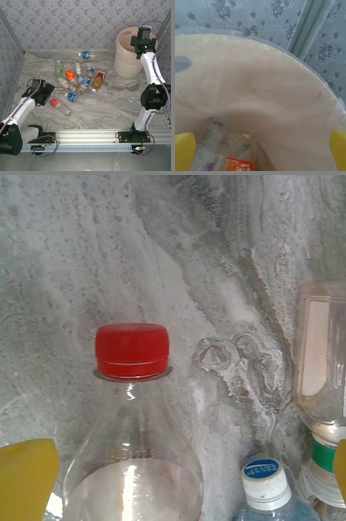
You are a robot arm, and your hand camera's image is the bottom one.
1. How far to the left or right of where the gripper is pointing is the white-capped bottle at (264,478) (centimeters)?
Right 4.7 centimeters
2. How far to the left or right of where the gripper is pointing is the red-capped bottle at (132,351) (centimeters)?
Left 2.3 centimeters
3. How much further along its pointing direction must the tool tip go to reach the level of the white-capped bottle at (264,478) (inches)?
2.4 inches
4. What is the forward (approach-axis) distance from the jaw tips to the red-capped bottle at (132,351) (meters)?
0.025 meters
